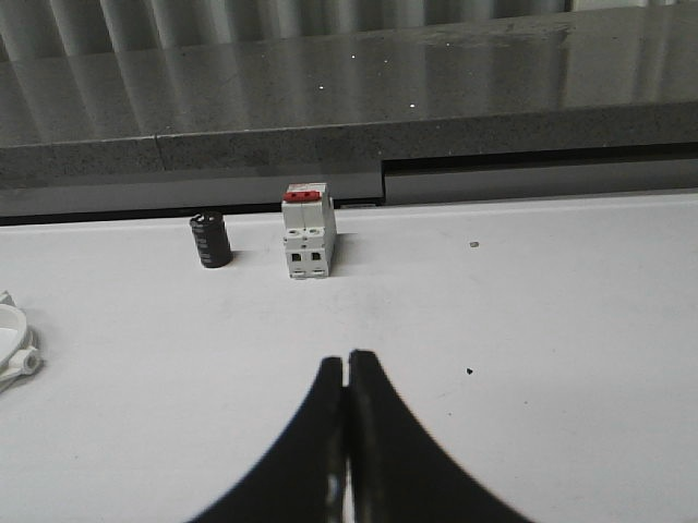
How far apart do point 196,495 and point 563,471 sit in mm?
198

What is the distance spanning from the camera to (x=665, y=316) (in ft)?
1.27

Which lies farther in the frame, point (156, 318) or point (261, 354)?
point (156, 318)

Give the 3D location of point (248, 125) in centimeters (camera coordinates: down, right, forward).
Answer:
(-12.5, -9.9, 54.6)

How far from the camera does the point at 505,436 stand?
1.018 feet

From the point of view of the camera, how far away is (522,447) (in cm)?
30.2

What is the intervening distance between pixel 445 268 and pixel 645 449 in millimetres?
210

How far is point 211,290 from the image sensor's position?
47.2 cm

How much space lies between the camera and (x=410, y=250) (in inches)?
19.65

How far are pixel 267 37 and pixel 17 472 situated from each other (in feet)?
3.04

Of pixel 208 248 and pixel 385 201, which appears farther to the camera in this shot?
pixel 385 201

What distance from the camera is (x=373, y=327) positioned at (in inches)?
16.03

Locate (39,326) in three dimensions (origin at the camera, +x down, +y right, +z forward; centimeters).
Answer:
(6.4, -25.4, 45.0)

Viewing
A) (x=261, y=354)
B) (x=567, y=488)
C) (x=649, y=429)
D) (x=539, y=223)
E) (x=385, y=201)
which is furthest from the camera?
(x=385, y=201)

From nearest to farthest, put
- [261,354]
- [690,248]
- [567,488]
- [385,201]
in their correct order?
[567,488] < [261,354] < [690,248] < [385,201]

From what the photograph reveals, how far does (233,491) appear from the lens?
0.222 feet

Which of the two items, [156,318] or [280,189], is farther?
[280,189]

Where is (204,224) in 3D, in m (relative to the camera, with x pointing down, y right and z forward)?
(-0.021, -0.125, 0.478)

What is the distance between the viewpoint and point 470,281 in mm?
446

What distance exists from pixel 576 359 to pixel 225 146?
371 mm

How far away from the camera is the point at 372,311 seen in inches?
16.72

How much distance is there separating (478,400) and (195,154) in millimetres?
368

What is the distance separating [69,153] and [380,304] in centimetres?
37.4
